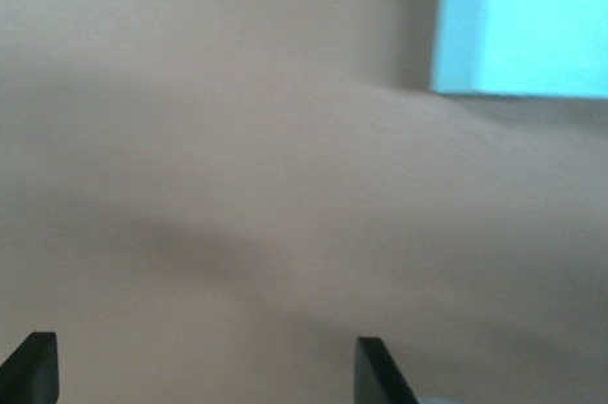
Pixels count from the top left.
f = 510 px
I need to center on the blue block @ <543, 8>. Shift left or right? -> Right
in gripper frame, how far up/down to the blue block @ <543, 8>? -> Up by 4.8 in
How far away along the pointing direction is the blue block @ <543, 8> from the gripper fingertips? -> 1.8 in
